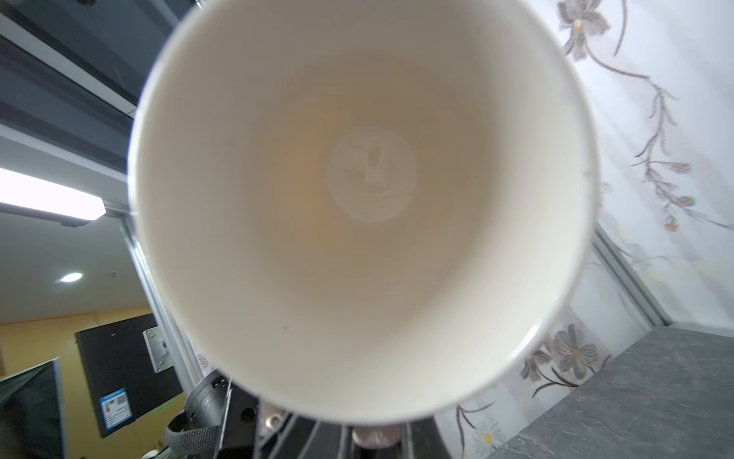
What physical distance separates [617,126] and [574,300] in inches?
15.46

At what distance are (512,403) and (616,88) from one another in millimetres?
665

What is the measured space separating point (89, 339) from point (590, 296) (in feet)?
4.027

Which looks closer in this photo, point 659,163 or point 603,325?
point 659,163

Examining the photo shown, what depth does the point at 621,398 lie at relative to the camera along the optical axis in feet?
1.610

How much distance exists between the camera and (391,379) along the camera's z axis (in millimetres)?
62

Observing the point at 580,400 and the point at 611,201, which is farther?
the point at 611,201

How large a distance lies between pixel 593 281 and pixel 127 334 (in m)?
1.216

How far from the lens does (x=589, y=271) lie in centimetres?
66.9

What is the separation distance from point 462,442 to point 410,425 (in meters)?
0.716

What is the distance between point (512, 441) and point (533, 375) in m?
0.149

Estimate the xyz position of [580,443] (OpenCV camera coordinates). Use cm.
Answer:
(36.4, 37.5, 46.3)

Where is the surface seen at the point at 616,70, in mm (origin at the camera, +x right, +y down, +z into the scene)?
(439, -257, 474)

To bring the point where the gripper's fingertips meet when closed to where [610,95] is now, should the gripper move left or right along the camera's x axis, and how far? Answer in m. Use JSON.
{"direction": "right", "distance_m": 0.454}

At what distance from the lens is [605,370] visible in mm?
572

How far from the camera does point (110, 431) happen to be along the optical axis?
571 millimetres

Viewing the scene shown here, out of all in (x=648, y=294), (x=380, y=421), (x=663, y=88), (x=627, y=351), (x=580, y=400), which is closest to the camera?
(x=380, y=421)

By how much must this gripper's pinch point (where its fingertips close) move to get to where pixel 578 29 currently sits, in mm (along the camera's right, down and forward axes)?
(385, -393, 400)

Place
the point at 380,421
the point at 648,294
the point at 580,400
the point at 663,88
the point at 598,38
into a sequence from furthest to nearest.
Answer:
the point at 648,294 → the point at 580,400 → the point at 598,38 → the point at 663,88 → the point at 380,421

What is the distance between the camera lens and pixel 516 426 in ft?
1.982

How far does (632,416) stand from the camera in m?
0.451

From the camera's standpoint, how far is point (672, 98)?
427 millimetres

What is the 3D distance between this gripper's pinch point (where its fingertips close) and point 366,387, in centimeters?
3.7

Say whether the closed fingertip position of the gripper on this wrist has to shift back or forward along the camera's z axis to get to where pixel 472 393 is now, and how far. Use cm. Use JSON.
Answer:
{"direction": "back", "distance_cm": 3.7}

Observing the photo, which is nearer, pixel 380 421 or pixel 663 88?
pixel 380 421

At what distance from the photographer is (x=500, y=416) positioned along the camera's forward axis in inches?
24.02

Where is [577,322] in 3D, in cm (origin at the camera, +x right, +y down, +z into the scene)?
(49.9, 23.9, 64.7)
